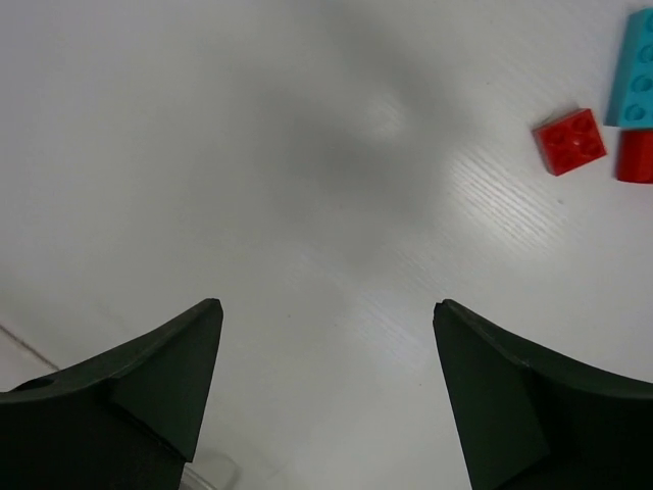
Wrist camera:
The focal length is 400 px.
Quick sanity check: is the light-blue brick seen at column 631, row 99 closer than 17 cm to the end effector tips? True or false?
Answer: False
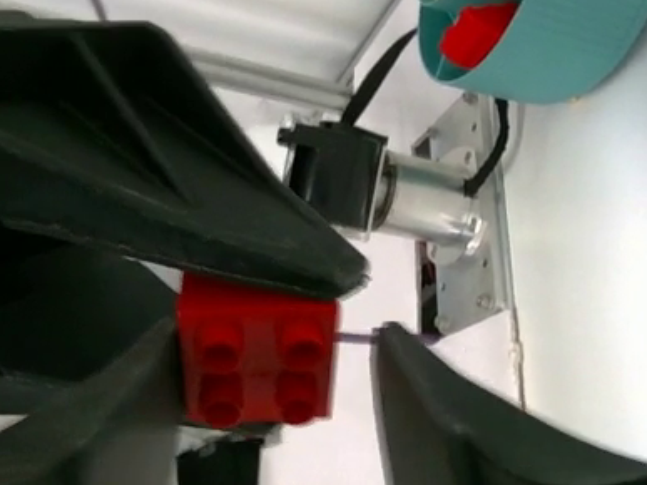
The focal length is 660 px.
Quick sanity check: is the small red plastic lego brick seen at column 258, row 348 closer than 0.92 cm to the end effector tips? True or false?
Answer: False
